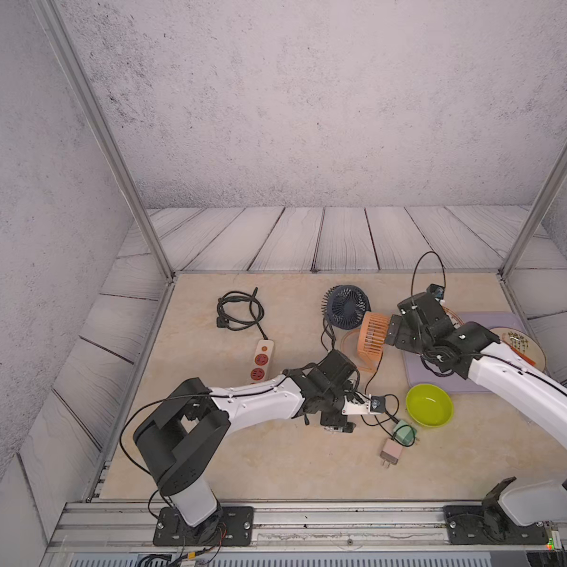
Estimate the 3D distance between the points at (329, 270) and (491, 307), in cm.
54.2
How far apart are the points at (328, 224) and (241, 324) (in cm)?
41.2
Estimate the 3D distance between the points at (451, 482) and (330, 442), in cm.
28.5
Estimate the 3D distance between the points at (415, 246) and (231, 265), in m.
0.639
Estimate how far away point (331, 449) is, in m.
0.851
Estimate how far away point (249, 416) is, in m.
0.522
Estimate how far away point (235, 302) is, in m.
1.143
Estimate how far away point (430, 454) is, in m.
0.848
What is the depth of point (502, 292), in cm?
118.0
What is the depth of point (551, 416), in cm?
45.9
